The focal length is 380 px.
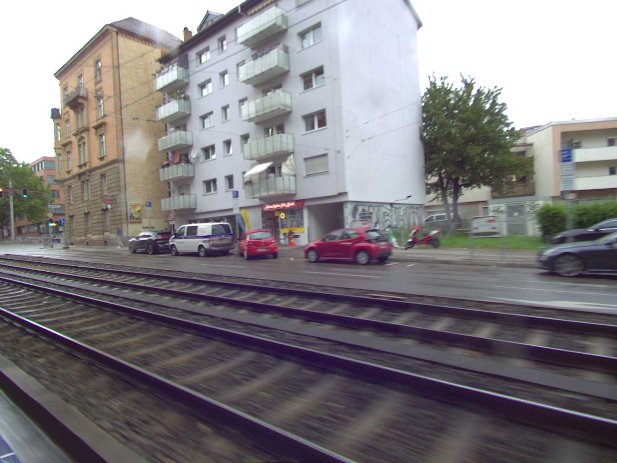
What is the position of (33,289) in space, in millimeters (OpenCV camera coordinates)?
(-11679, 2407, 15542)

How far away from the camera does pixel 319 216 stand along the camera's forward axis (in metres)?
26.7

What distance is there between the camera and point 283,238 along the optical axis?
27.1 m

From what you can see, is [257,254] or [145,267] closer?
[257,254]

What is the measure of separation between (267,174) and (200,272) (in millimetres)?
8116

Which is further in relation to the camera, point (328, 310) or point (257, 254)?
point (257, 254)

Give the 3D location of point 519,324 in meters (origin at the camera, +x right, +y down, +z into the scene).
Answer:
(3.58, 1.54, 6.86)

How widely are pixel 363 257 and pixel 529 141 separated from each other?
35930mm

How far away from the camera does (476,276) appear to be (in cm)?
1459

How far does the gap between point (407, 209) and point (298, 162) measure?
9.68m

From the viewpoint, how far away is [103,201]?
36844mm

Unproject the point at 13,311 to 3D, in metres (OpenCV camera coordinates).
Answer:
(-8.85, 2.35, 10.96)

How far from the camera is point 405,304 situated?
971cm

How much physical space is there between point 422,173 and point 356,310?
2589 centimetres

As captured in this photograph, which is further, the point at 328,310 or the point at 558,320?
the point at 328,310

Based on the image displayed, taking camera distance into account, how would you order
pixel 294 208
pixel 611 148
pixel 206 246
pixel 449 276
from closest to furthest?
pixel 449 276
pixel 206 246
pixel 294 208
pixel 611 148

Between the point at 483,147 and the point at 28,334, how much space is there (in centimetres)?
3066

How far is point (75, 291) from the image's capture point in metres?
15.2

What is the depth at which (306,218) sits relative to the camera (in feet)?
84.5

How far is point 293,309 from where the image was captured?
954cm

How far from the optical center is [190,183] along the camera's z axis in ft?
107

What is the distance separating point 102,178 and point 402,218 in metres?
28.0

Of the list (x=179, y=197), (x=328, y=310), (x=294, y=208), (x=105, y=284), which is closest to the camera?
(x=328, y=310)
